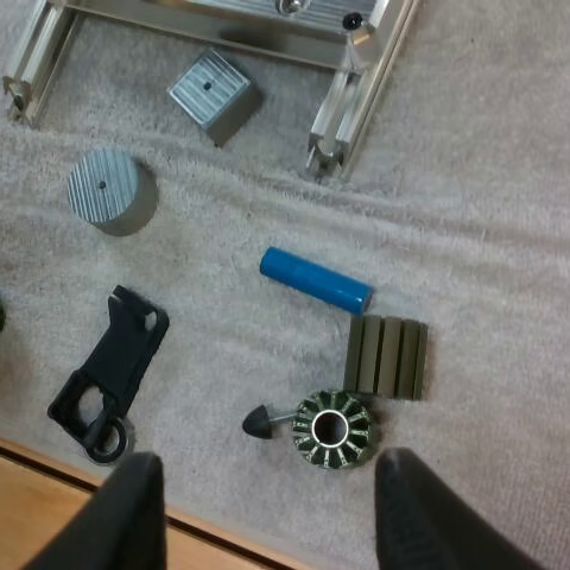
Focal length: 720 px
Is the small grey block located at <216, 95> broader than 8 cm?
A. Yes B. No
B
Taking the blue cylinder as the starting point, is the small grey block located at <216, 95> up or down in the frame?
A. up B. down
A
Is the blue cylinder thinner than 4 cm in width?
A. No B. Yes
B
